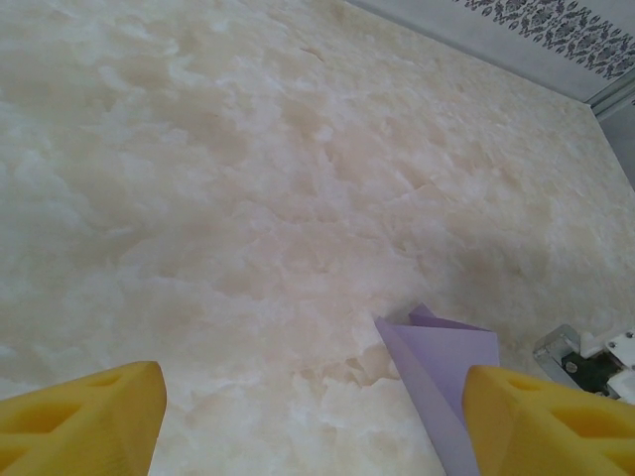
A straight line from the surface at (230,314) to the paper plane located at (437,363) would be 14.0 cm long.
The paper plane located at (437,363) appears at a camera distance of 26.0 cm.
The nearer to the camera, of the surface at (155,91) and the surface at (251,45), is the surface at (155,91).
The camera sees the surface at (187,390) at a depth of 21.9 cm.
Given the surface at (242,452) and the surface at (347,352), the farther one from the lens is the surface at (347,352).
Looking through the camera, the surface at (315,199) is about 32.0 cm away.
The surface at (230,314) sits 24.8 cm from the camera.
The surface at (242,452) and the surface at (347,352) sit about 9.5 cm from each other.
